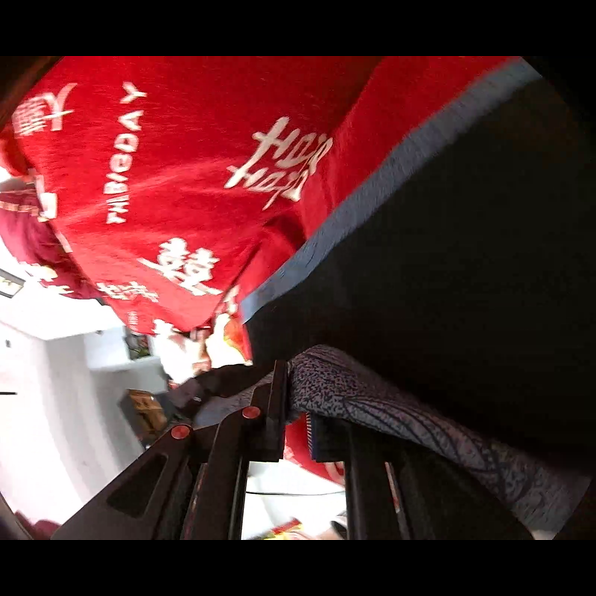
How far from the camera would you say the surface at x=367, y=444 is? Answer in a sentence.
Along the camera's viewing axis, the surface at x=367, y=444 is 0.061 meters out.
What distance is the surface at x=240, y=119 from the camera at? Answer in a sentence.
Along the camera's viewing axis, the surface at x=240, y=119 is 0.157 meters out.
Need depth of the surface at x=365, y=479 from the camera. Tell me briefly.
The depth of the surface at x=365, y=479 is 0.047 meters.
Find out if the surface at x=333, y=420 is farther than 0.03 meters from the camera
Yes.
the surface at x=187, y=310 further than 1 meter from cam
No.
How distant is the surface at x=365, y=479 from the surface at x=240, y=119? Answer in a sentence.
A straight line from the surface at x=240, y=119 to the surface at x=365, y=479 would be 0.261 meters long.
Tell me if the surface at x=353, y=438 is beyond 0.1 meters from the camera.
No.
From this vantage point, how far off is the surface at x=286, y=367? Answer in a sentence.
The range from the camera to the surface at x=286, y=367 is 0.110 meters.
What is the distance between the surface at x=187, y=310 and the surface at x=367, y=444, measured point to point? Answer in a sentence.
The vector from the surface at x=187, y=310 to the surface at x=367, y=444 has a length of 0.790 meters.
